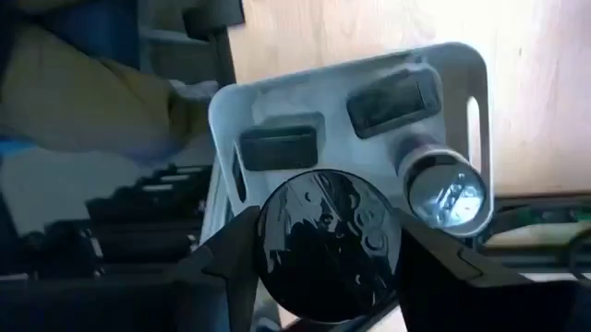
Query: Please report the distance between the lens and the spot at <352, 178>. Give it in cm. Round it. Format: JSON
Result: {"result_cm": 9}
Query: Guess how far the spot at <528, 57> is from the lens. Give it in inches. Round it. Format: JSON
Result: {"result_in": 10}
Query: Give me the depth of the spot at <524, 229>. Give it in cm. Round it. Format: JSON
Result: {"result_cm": 27}
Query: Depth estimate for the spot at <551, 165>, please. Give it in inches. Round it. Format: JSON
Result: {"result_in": 10}
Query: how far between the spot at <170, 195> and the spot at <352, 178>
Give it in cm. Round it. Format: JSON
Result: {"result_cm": 35}
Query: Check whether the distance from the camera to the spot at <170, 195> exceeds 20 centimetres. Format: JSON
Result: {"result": true}
